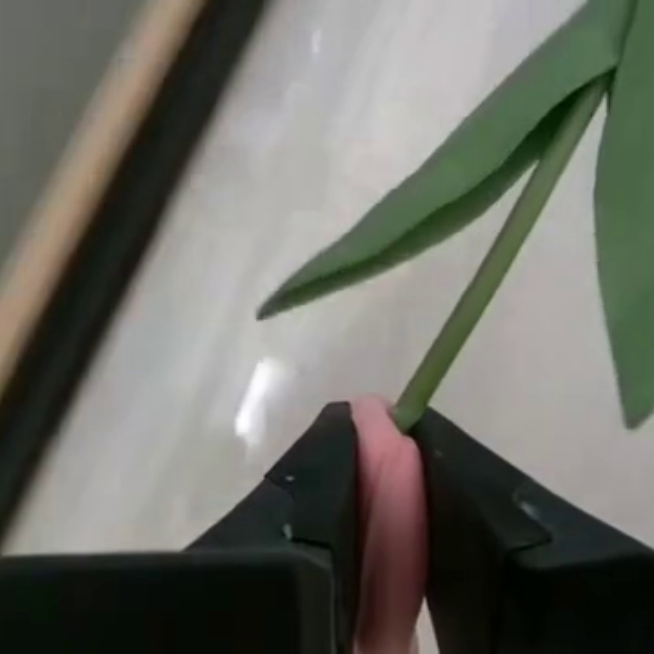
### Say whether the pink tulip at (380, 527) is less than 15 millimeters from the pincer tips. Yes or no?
no

